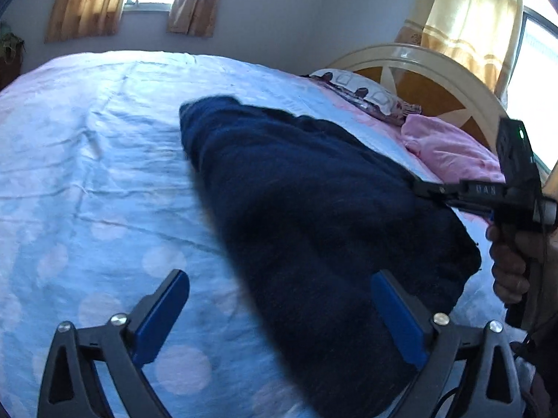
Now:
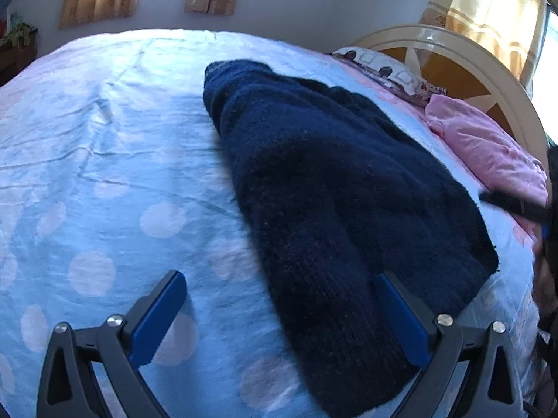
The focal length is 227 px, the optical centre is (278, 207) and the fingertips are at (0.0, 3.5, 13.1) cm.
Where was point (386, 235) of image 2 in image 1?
[364, 263]
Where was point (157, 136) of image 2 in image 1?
[148, 174]
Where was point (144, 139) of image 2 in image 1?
[135, 177]
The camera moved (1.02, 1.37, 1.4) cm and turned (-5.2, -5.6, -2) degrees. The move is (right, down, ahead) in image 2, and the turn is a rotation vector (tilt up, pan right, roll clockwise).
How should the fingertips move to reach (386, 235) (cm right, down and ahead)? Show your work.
Match in image 1: (364, 263)
Lens distortion: too large to triangulate
Depth ~ 12.3 cm
Right of the camera ~ 6.4 cm
Down from the camera ~ 1.7 cm
From the fingertips = (right, down, depth) - fingertips = (6.4, 1.7, 12.3) - (0.0, 3.5, 13.1) = (6.4, -1.8, -0.8) cm
Between the fingers? no
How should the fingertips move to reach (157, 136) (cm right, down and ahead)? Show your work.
Match in image 1: (148, 174)
Lens distortion: large, but it mostly cancels out here
Corrected for the turn = (148, 174) rotated by (5.2, 5.6, 2) degrees = (176, 151)
Disparity in x = 176 - 157 = 19 px
Pixels from centre = 176 - 278 = -102 px
Depth = (focal length * move right - pixels from centre * move ahead) / disparity = (227 * 1.02 - (-102) * 1.4) / 19 = (231.54 - (-142.8)) / 19 = 374.34 / 19 = 19.7 cm
Right of the camera ~ -12.2 cm
Down from the camera ~ -7.2 cm
From the fingertips = (right, down, depth) - fingertips = (-12.2, -7.2, 19.7) - (0.0, 3.5, 13.1) = (-12.2, -10.7, 6.6) cm
Between the fingers? no
